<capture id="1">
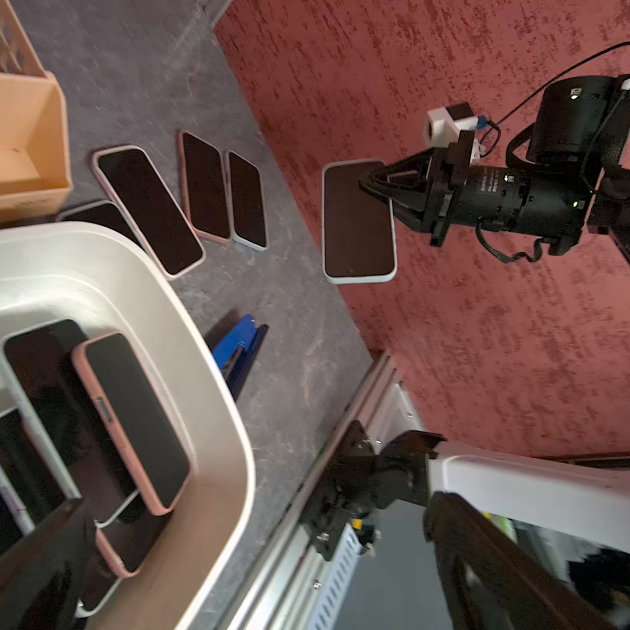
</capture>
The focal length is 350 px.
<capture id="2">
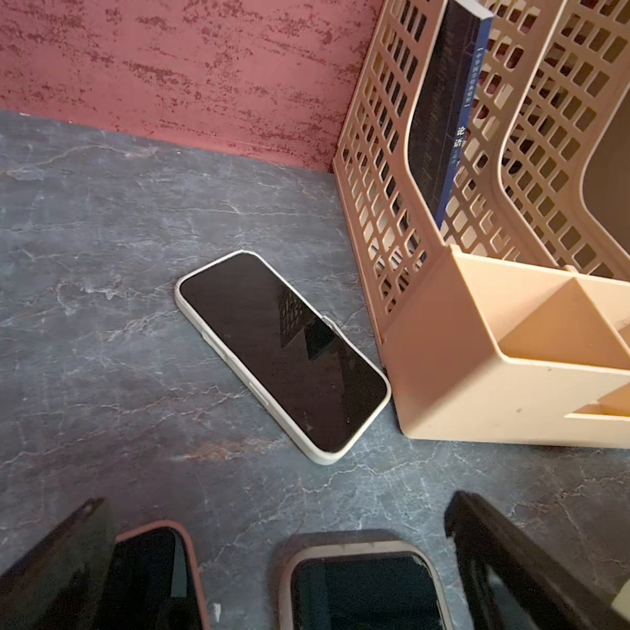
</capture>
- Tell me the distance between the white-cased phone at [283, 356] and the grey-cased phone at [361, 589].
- 122 millimetres
